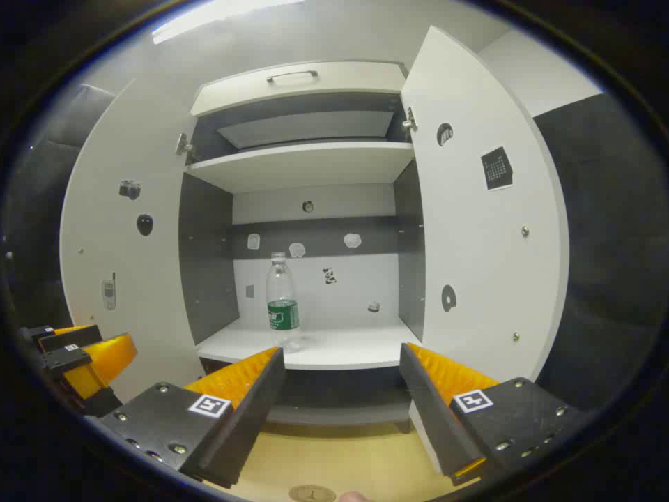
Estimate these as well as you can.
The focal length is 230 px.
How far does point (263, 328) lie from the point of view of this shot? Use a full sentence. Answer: Point (263, 328) is at a depth of 22.5 inches.
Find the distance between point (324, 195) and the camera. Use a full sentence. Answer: As far as I can tell, point (324, 195) is 26.3 inches from the camera.
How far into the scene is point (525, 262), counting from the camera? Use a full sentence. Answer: Along the camera's viewing axis, point (525, 262) is 5.3 inches out.
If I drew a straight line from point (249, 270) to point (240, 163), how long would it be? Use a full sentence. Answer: Measured in 3D, the distance from point (249, 270) to point (240, 163) is 15.0 inches.
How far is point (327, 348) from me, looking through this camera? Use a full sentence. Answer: The distance between the lens and point (327, 348) is 17.5 inches.
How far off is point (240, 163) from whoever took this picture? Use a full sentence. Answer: Relative to the camera, point (240, 163) sits at a depth of 16.4 inches.
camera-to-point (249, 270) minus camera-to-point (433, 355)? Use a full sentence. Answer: From the viewpoint, point (249, 270) is farther than point (433, 355) by approximately 21.5 inches.
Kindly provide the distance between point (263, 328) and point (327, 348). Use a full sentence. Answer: The segment joining point (263, 328) and point (327, 348) has a length of 8.7 inches.
